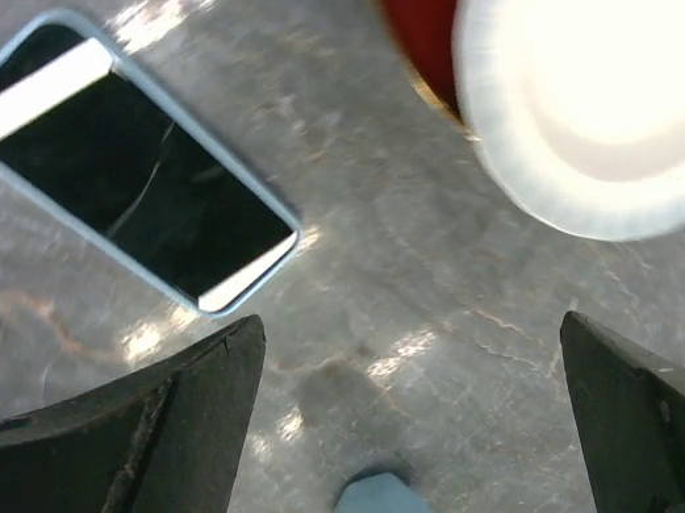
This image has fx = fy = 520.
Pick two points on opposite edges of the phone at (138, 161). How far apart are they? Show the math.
Real size ≈ 7.8 cm
Endpoints: (77, 227), (185, 111)
Apparent size = √((185 - 77)² + (227 - 111)²) = 158 px
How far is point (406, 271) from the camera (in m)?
0.325
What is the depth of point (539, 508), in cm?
47.4
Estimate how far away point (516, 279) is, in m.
0.355
